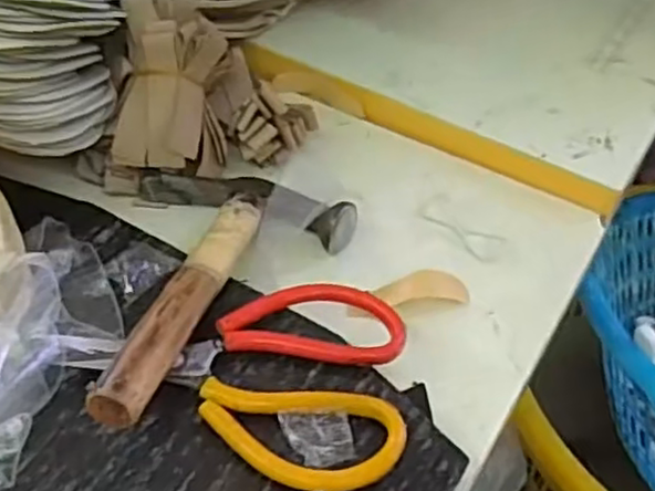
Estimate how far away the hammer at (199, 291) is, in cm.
41.9
